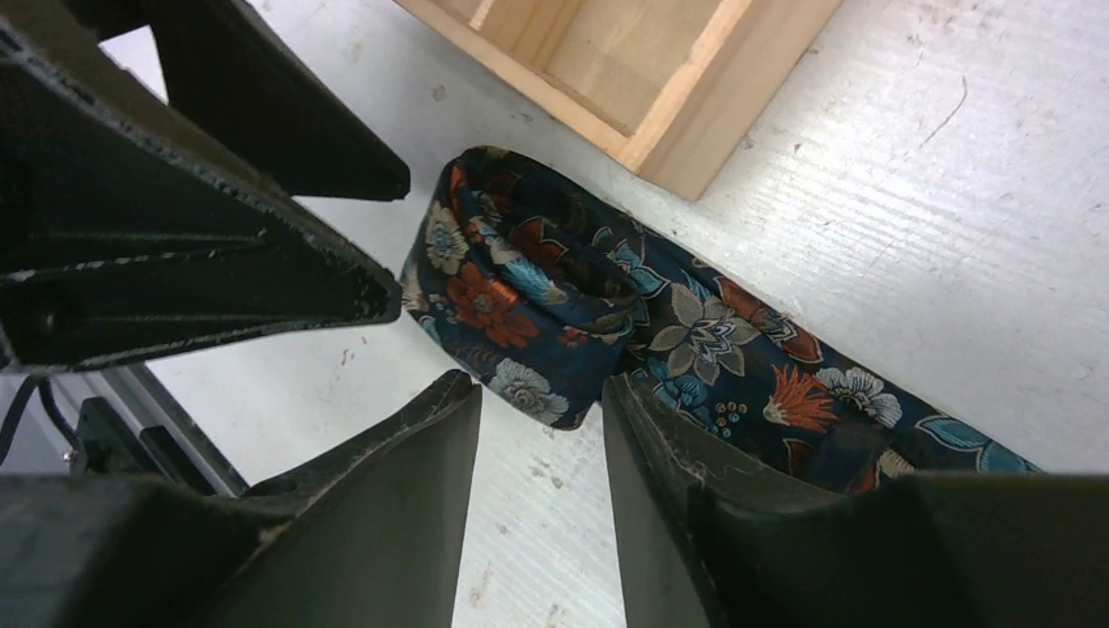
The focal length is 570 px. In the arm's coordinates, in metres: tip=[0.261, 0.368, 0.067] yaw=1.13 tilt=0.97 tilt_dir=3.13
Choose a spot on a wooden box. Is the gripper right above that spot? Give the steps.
Wooden box: at (659, 121)
Where the gripper would land: (581, 372)
Offset right in the image ≈ 0.030 m
Offset up in the image ≈ 0.065 m
Image right, in the arm's axes = (cos(yaw), sin(yaw)) = (cos(1.13), sin(1.13)) = (0.427, 0.904)
Image up, in the arm's axes = (-sin(yaw), cos(yaw)) = (-0.904, 0.427)
Move = offset right * image right + offset up * image up = 0.030 * (0.427, 0.904) + 0.065 * (-0.904, 0.427) = (-0.046, 0.055) m
Goal = tip + move = (0.261, 0.368) + (-0.046, 0.055) = (0.215, 0.423) m
Distance to move = sqrt((-0.046)^2 + 0.055^2) = 0.072 m
Lined up (within 0.02 m)? 0.072 >= 0.02, so no
